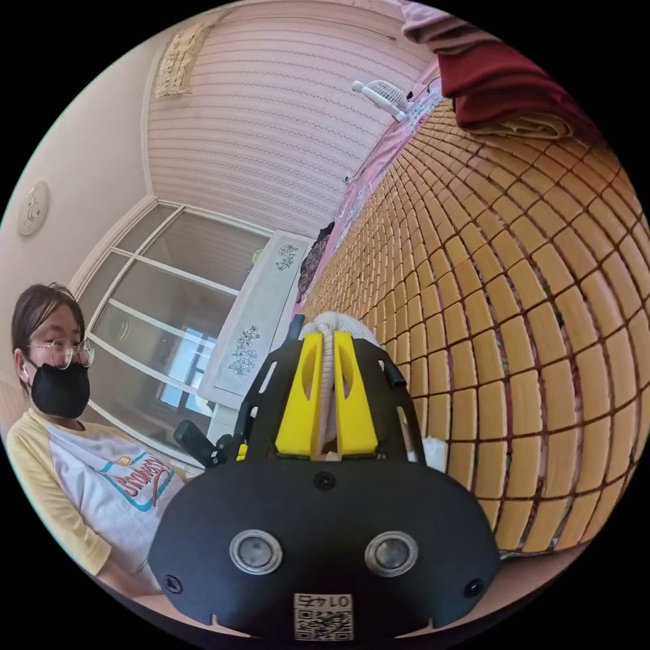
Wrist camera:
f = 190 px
[request] Find the distance between the spot at pixel (359, 477) and the camera. [millimeters]
[reply] About 44 millimetres.
[request] I'm trying to tell which is farther from the camera, the spot at pixel (422, 490) or the spot at pixel (374, 423).
[reply] The spot at pixel (374, 423).
[request] In this picture, how far from the camera is the spot at pixel (489, 307) in millimeters?
[reply] About 118 millimetres.
[request] What distance is the spot at pixel (273, 474) from the camera at in millimeters?
[reply] About 44 millimetres.
[request] If I'm looking through this camera, how far away is the spot at pixel (487, 365) in millimeters?
[reply] About 108 millimetres.
